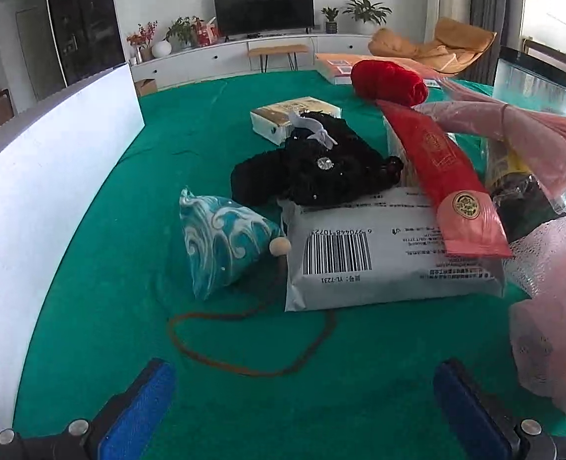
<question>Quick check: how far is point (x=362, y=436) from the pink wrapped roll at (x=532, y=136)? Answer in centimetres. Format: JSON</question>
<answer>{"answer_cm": 16.6}</answer>
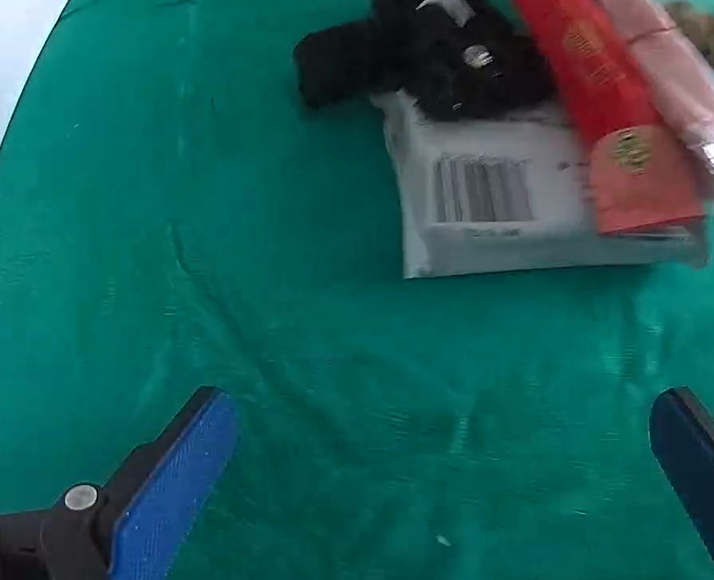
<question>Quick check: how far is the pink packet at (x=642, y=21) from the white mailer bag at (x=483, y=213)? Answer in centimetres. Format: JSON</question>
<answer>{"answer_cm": 11.5}</answer>
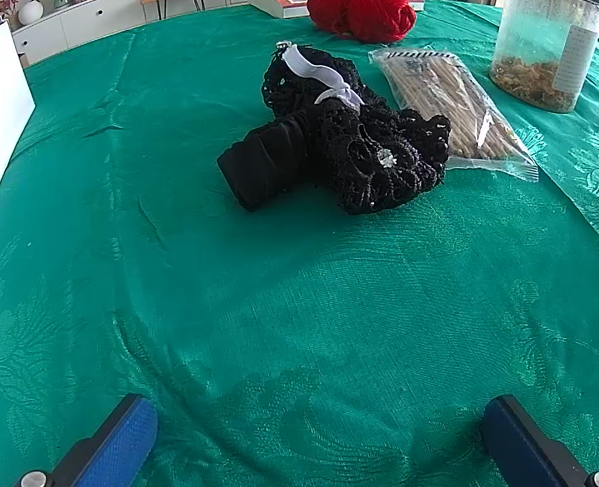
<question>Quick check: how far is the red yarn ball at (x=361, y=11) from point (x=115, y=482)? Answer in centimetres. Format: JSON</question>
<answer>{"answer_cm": 37.5}</answer>
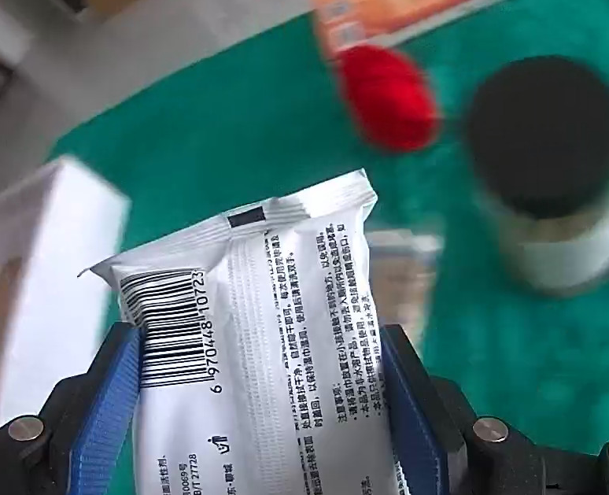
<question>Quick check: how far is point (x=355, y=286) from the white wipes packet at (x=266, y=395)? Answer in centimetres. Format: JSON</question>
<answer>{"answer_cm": 3.3}</answer>
